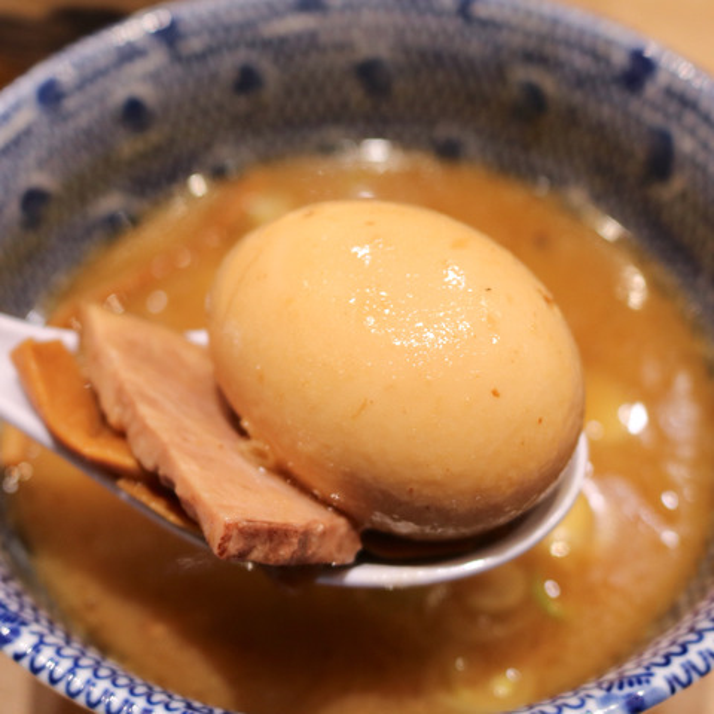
[INFO] 3D dist the surface at (377, 265) to the whole peeled egg at (399, 366): 1.5 cm
[INFO] more distant of the surface at (377, 265) / the surface at (250, 589): the surface at (250, 589)
[INFO] the chashu pork slice at (204, 445) depth (from camera): 18.6 cm
[INFO] the surface at (66, 481) distance from viewpoint: 22.8 cm
[INFO] point-to-point distance the surface at (66, 481)–the chashu pork slice at (204, 445): 5.1 cm
[INFO] distance the surface at (446, 603) to the surface at (250, 589): 3.2 cm
